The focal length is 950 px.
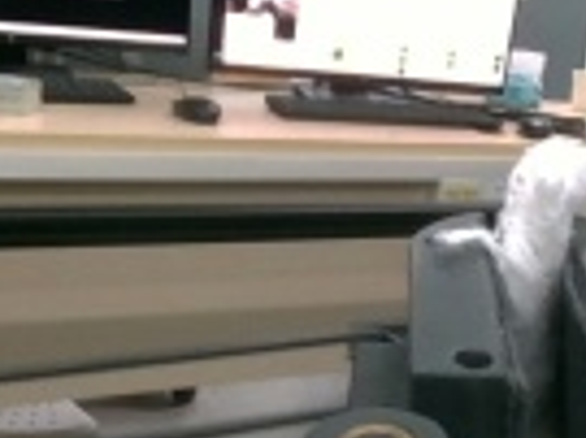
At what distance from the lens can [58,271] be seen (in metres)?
1.44

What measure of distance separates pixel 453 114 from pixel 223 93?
0.44m

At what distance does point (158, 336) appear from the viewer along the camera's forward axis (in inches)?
60.00

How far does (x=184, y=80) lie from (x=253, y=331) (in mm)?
573

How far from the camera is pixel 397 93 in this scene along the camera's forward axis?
193.4cm

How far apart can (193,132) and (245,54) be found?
401 millimetres

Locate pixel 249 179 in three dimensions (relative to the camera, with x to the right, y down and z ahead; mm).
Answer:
(-60, -58, 1449)

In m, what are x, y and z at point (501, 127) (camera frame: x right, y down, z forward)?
(0.404, -0.176, 1.787)

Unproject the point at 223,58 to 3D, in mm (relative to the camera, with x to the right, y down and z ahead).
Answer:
(-122, -300, 1810)

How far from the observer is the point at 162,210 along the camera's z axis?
3.625 ft

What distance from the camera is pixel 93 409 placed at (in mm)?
2121

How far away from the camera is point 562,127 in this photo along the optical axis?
1.85 m

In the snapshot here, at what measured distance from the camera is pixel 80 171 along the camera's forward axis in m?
1.35

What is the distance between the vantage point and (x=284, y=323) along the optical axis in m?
1.60

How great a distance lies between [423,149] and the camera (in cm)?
159.3
